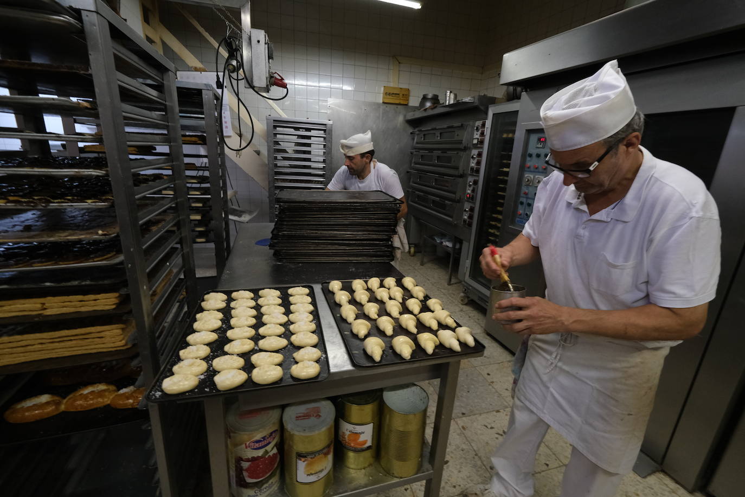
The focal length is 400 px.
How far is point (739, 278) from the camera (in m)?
1.22
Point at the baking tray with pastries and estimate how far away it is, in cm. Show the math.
Pixel: (246, 345)
Edges: (145, 395), (320, 319)
Apparent size = sqrt((320 - 145)^2 + (395 - 319)^2) = 191 px
Physical size: about 45.6 cm
Distance from the camera = focal length * physical size / apparent size = 400 * 45.6 / 191 = 95.5 cm
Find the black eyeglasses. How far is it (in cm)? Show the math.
Pixel: (582, 171)
Edges: (546, 165), (623, 140)
Apparent size = sqrt((623 - 546)^2 + (165 - 140)^2) = 81 px
Physical size: about 19.1 cm
Distance from the camera = focal length * physical size / apparent size = 400 * 19.1 / 81 = 94.3 cm
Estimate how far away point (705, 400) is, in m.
1.33
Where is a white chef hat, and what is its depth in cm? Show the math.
Pixel: (588, 109)
Edges: (546, 137), (628, 84)
Apparent size = sqrt((628 - 546)^2 + (137 - 84)^2) = 98 px
Physical size: about 22.0 cm
Distance from the camera = focal length * physical size / apparent size = 400 * 22.0 / 98 = 89.8 cm
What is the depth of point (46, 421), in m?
1.18
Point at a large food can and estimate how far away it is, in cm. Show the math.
Pixel: (403, 429)
Edges: (398, 477), (406, 384)
Apparent size = sqrt((406 - 398)^2 + (477 - 384)^2) = 93 px
Physical size: about 25.2 cm
Distance from the camera = focal length * physical size / apparent size = 400 * 25.2 / 93 = 108.4 cm
